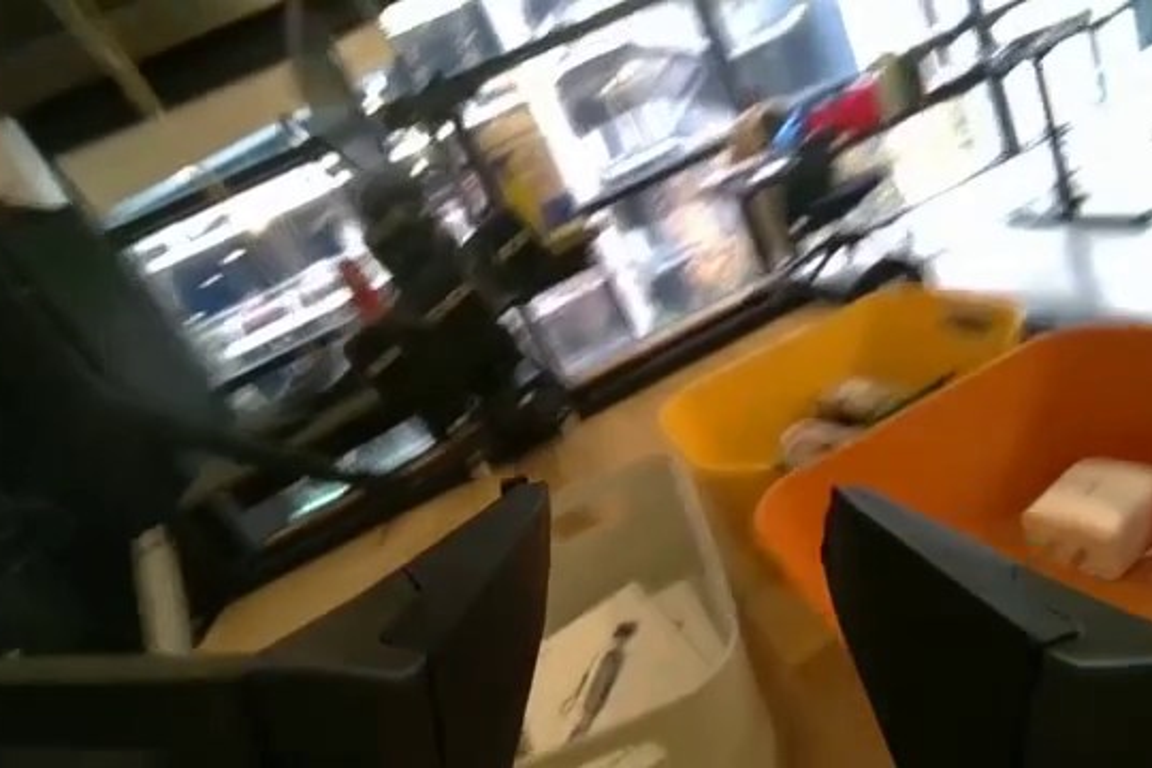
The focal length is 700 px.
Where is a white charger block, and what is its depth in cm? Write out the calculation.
Position in the image: (1093, 521)
Edge pixels: (1056, 561), (1151, 466)
Apparent size = √((1151 - 1056)² + (561 - 466)²) = 134 px
True size ≈ 6.1 cm
Distance = focal length × true size / apparent size = 700 × 6.1 / 134 = 31.9 cm
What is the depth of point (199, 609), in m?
0.718
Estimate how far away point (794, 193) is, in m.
3.210
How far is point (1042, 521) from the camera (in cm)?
30.9
